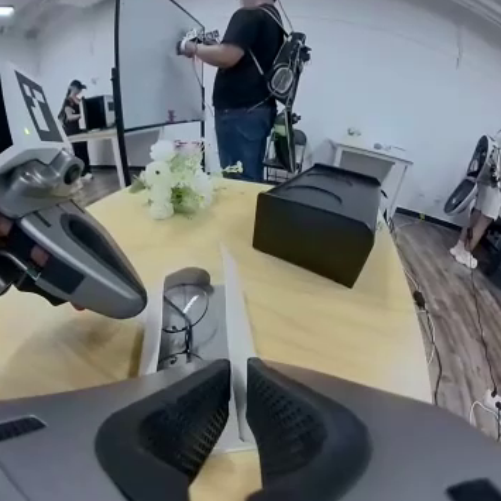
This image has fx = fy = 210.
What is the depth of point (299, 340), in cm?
18.9
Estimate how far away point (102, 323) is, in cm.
19.3
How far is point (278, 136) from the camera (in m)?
1.258
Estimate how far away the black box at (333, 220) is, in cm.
23.6
